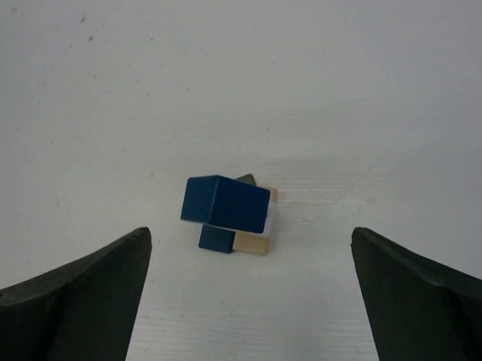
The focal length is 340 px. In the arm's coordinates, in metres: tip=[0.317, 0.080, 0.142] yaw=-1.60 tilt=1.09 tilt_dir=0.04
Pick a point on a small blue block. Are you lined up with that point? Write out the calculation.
Small blue block: at (218, 239)
Where the gripper would land if lowered straight down: (278, 244)
Error right in the picture ≈ -0.051 m
Error up in the picture ≈ 0.004 m
Picture right, in the arm's axes = (cos(yaw), sin(yaw)) = (cos(-1.60), sin(-1.60)) = (-0.029, -1.000)
Picture up, in the arm's axes = (-sin(yaw), cos(yaw)) = (1.000, -0.029)
Move = error right × picture right + error up × picture up = -0.051 × (-0.029, -1.000) + 0.004 × (1.000, -0.029) = (0.005, 0.051) m
Target = tip + move = (0.317, 0.080) + (0.005, 0.051) = (0.322, 0.131) m
Length of the move = √(0.005² + 0.051²) = 0.051 m
Lined up (within 0.02 m)? 0.051 ≥ 0.02, so no
